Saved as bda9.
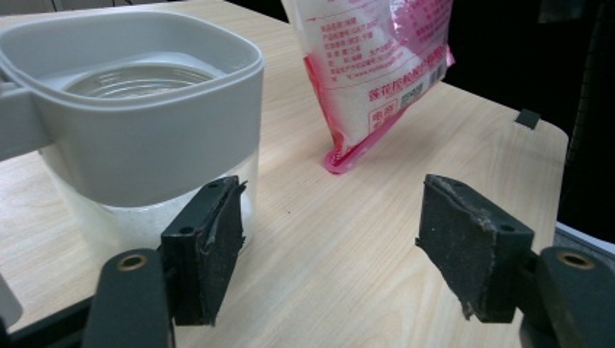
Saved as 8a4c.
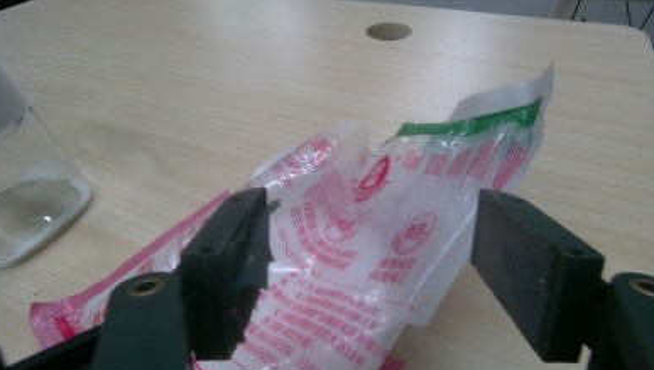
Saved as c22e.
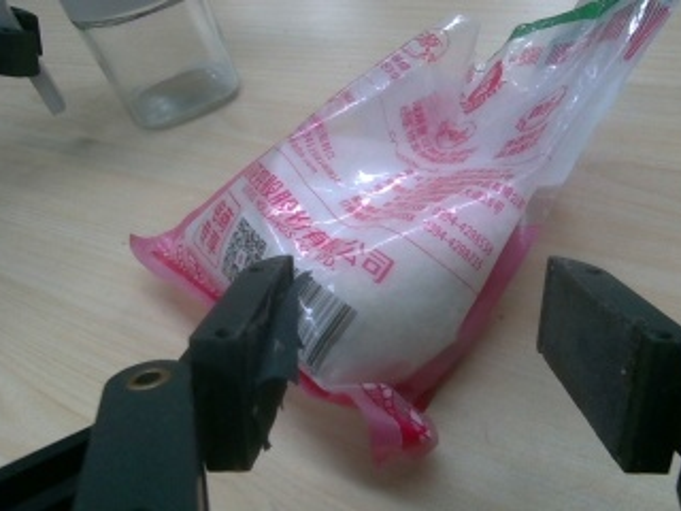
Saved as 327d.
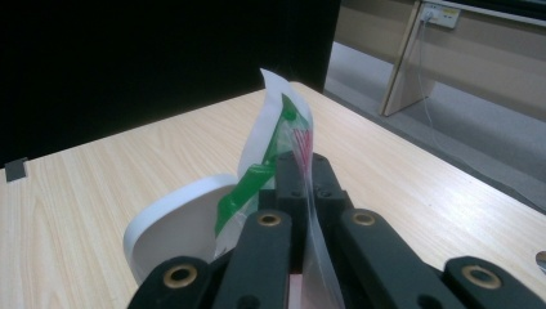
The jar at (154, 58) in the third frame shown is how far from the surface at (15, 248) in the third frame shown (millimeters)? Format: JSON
{"value_mm": 122}

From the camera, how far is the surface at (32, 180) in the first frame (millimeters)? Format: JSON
{"value_mm": 188}

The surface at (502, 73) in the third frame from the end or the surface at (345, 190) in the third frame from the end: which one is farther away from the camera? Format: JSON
{"value": "surface at (502, 73) in the third frame from the end"}

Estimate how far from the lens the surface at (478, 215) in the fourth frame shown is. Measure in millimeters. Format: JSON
{"value_mm": 376}

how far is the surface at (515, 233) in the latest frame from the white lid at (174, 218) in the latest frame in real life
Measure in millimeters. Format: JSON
{"value_mm": 426}

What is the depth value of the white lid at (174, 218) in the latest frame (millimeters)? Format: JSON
{"value_mm": 136}

